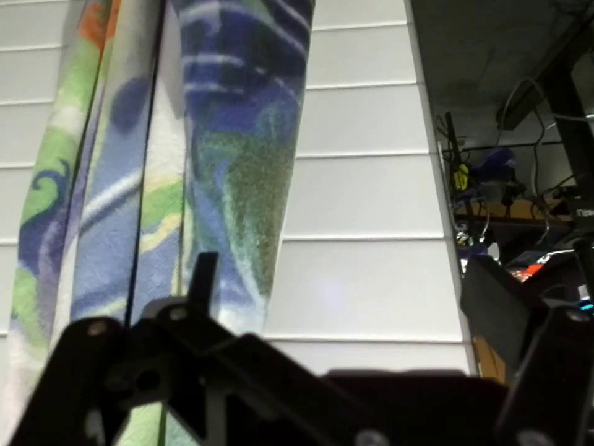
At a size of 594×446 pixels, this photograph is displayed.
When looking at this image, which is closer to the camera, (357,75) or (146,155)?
(146,155)

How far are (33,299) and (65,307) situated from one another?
20mm

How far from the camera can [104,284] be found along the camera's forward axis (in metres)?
0.218

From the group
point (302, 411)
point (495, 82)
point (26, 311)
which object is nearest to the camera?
point (302, 411)

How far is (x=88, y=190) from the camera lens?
0.764ft

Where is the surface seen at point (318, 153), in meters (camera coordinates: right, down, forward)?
(0.018, -0.057, 0.378)

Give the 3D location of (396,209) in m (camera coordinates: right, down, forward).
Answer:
(0.075, -0.011, 0.352)

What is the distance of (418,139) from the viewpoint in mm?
380

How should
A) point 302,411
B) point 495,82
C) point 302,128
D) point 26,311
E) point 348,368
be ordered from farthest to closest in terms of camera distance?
point 495,82, point 302,128, point 348,368, point 26,311, point 302,411

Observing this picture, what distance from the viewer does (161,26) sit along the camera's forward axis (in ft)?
0.922

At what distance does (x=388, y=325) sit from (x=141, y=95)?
215 millimetres

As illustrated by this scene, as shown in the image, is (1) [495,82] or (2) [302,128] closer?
(2) [302,128]

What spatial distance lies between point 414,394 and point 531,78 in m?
1.724

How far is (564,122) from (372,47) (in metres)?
1.271

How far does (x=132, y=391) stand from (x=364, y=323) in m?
0.223

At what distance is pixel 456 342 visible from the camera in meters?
0.305

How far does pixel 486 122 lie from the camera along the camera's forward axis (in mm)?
1670

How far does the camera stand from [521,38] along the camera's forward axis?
1487 mm

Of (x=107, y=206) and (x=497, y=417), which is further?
(x=107, y=206)

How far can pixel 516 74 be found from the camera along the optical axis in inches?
63.49

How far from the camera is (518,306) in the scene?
134 mm

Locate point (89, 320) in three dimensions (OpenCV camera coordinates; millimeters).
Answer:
(-49, 23, 104)

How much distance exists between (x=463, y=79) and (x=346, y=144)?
4.638 ft
